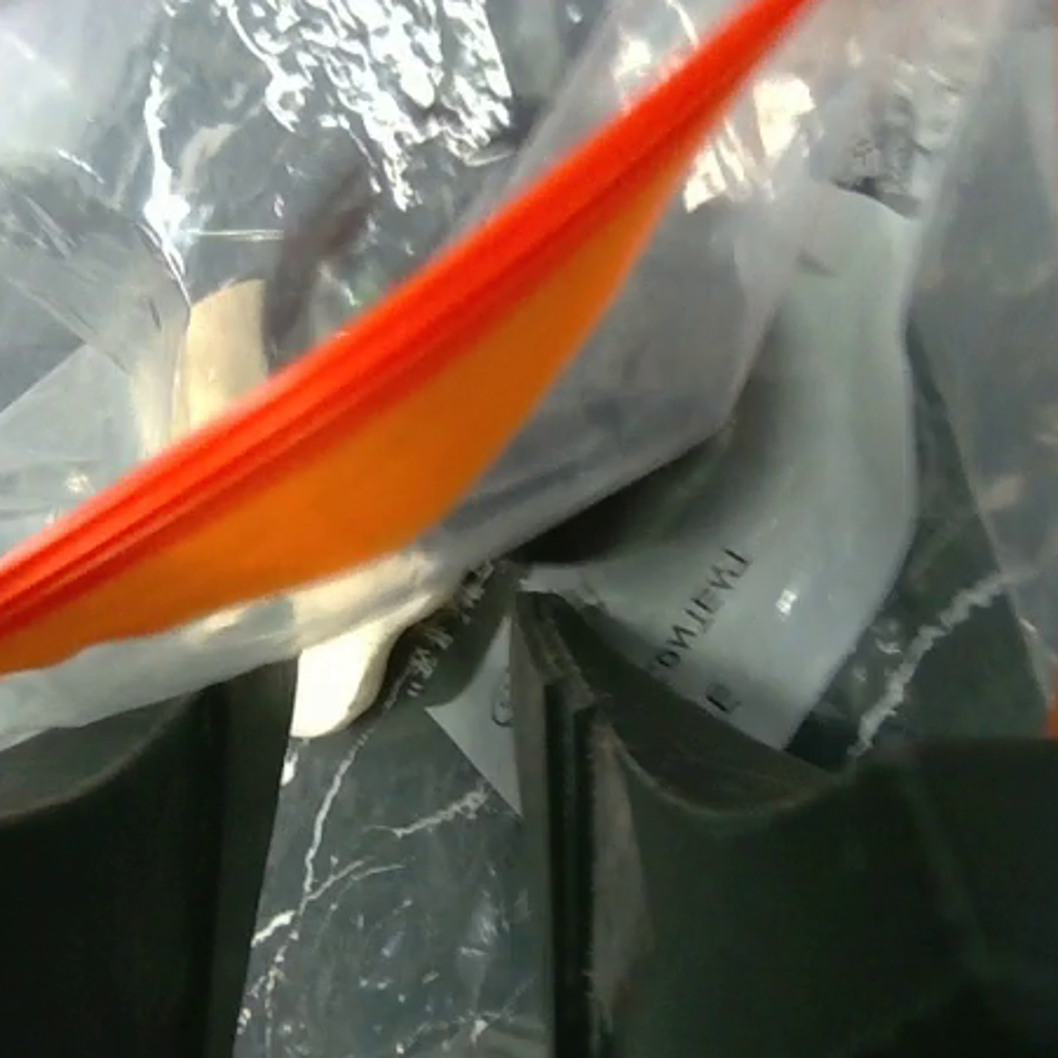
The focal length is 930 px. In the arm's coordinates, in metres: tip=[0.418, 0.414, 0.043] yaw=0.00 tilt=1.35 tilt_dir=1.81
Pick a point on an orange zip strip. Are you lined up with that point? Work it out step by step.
Orange zip strip: at (247, 512)
Spot straight below the gripper: (490, 628)
Error right in the image ≈ 0.031 m, after correcting for the viewing angle (in raw pixels, the point is left of the landing spot)
Error up in the image ≈ -0.005 m, after correcting for the viewing angle (in raw pixels, the point is above the landing spot)
Image right, in the arm's axes = (cos(yaw), sin(yaw)) = (cos(0.00), sin(0.00)) = (1.000, 0.000)
Image up, in the arm's axes = (-sin(yaw), cos(yaw)) = (0.000, 1.000)
Move = error right × image right + error up × image up = 0.031 × (1.000, 0.000) + (-0.005) × (0.000, 1.000) = (0.031, -0.005) m
Target = tip + move = (0.418, 0.414) + (0.031, -0.005) = (0.449, 0.409) m
Length of the move = √(0.031² + (-0.005)²) = 0.031 m
Lined up (within 0.02 m)? 0.031 ≥ 0.02, so no
